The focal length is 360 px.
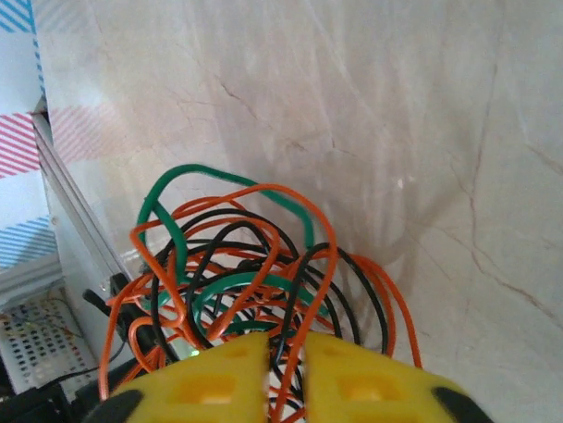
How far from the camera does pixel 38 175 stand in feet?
1.487

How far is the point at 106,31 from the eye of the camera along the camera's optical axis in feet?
0.626

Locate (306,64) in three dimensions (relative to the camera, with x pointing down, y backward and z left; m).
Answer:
(-0.042, -0.103, -0.007)

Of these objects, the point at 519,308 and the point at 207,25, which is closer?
the point at 519,308

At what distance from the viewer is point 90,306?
496mm

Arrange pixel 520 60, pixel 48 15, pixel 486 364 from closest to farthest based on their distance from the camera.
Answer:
pixel 520 60 < pixel 486 364 < pixel 48 15

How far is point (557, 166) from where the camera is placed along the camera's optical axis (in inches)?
2.67

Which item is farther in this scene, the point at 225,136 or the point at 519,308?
the point at 225,136

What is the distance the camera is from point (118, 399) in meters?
0.061

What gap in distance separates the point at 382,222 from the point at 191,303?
5.9cm

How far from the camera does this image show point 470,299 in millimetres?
89

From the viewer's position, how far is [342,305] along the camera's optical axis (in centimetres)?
12.2

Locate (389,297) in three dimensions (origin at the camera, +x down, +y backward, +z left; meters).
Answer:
(0.025, -0.107, -0.032)

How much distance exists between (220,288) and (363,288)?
4.4 cm

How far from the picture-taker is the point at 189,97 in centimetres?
15.2

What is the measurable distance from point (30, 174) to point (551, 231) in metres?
0.525

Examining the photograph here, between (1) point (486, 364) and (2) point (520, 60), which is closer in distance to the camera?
(2) point (520, 60)

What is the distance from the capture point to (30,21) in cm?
33.4

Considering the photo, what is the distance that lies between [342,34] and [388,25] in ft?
0.043

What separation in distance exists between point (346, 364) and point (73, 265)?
50.7 centimetres

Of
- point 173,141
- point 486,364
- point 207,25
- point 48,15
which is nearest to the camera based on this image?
point 486,364

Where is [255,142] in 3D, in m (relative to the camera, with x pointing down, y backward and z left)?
(-0.025, -0.130, 0.009)
